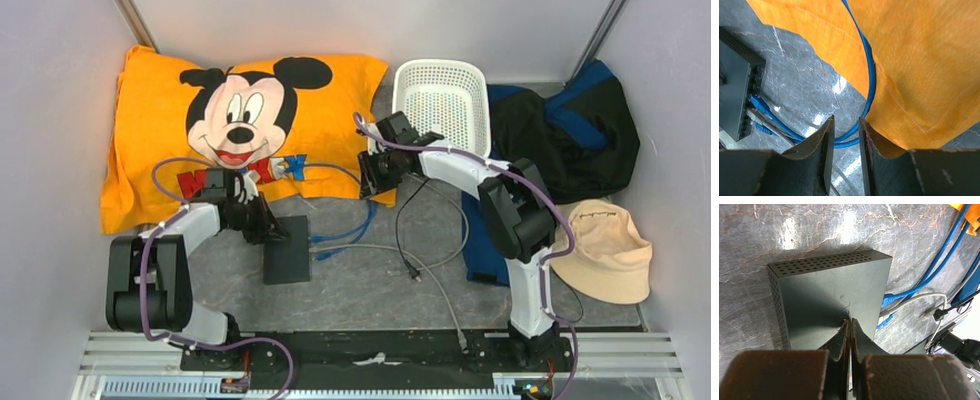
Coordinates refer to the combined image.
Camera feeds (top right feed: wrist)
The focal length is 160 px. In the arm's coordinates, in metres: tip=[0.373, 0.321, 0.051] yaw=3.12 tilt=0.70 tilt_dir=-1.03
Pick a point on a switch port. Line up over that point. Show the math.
Switch port: at (752, 87)
Going straight down, the gripper lands at: (859, 108)
Offset right in the picture ≈ -0.161 m
Offset up in the picture ≈ 0.014 m
Picture right, in the arm's axes = (cos(yaw), sin(yaw)) = (cos(3.12), sin(3.12)) = (-1.000, 0.022)
Picture up, in the arm's axes = (-sin(yaw), cos(yaw)) = (-0.022, -1.000)
Move = offset right * picture right + offset up * picture up = -0.161 * (-1.000, 0.022) + 0.014 * (-0.022, -1.000) = (0.161, -0.018) m
New position = tip + move = (0.373, 0.321) + (0.161, -0.018) = (0.534, 0.303) m
Length of the move = sqrt(0.161^2 + (-0.018)^2) = 0.162 m
Lined up already (within 0.02 m)? 0.162 >= 0.02, so no
